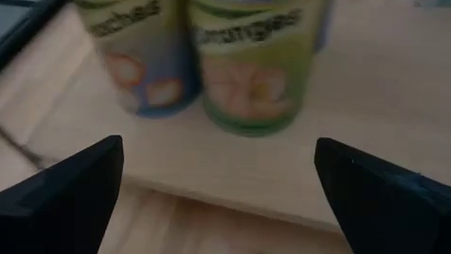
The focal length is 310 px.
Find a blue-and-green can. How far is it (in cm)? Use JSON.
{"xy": [135, 26], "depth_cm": 16.0}
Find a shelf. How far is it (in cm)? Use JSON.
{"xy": [386, 117], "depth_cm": 19.7}
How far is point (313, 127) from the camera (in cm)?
19.9
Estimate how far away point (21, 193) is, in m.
0.064
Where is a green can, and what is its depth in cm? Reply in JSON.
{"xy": [258, 32], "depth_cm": 13.9}
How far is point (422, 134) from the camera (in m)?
0.187
